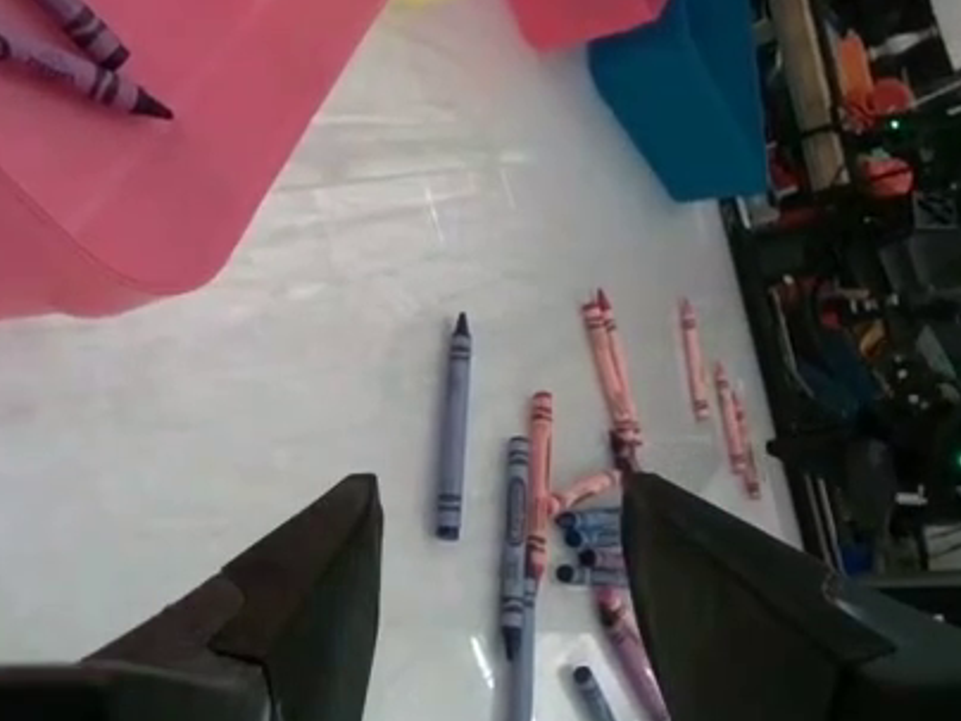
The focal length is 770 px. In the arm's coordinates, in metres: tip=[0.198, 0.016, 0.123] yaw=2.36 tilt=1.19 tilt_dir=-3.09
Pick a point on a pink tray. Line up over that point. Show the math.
Pink tray: at (8, 203)
Spot straight below the gripper: (23, 576)
Offset right in the picture ≈ -0.051 m
Offset up in the picture ≈ 0.041 m
Picture right, in the arm's axes = (cos(yaw), sin(yaw)) = (cos(2.36), sin(2.36)) = (-0.710, 0.704)
Picture up, in the arm's axes = (-sin(yaw), cos(yaw)) = (-0.704, -0.710)
Move = offset right · picture right + offset up · picture up = -0.051 · (-0.710, 0.704) + 0.041 · (-0.704, -0.710) = (0.007, -0.065) m
Goal = tip + move = (0.198, 0.016) + (0.007, -0.065) = (0.205, -0.049) m
Length of the move = √(0.007² + (-0.065)²) = 0.065 m
Lined up before moving (within 0.02 m)? 0.065 ≥ 0.02, so no
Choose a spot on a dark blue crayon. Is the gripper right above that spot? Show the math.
Dark blue crayon: at (600, 715)
Spot straight below the gripper: (23, 576)
Offset right in the picture ≈ 0.276 m
Offset up in the picture ≈ -0.028 m
Picture right, in the arm's axes = (cos(yaw), sin(yaw)) = (cos(2.36), sin(2.36)) = (-0.710, 0.704)
Picture up, in the arm's axes = (-sin(yaw), cos(yaw)) = (-0.704, -0.710)
Move = offset right · picture right + offset up · picture up = 0.276 · (-0.710, 0.704) + (-0.028) · (-0.704, -0.710) = (-0.176, 0.214) m
Goal = tip + move = (0.198, 0.016) + (-0.176, 0.214) = (0.022, 0.230) m
Length of the move = √((-0.176)² + 0.214²) = 0.277 m
Lined up (within 0.02 m)? 0.277 ≥ 0.02, so no
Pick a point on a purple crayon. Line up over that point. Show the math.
Purple crayon: at (3, 41)
Spot straight below the gripper: (23, 576)
Offset right in the picture ≈ -0.039 m
Offset up in the picture ≈ 0.110 m
Picture right, in the arm's axes = (cos(yaw), sin(yaw)) = (cos(2.36), sin(2.36)) = (-0.710, 0.704)
Picture up, in the arm's axes = (-sin(yaw), cos(yaw)) = (-0.704, -0.710)
Move = offset right · picture right + offset up · picture up = -0.039 · (-0.710, 0.704) + 0.110 · (-0.704, -0.710) = (-0.050, -0.106) m
Goal = tip + move = (0.198, 0.016) + (-0.050, -0.106) = (0.148, -0.090) m
Length of the move = √((-0.050)² + (-0.106)²) = 0.117 m
Lined up before moving (within 0.02 m)? 0.117 ≥ 0.02, so no
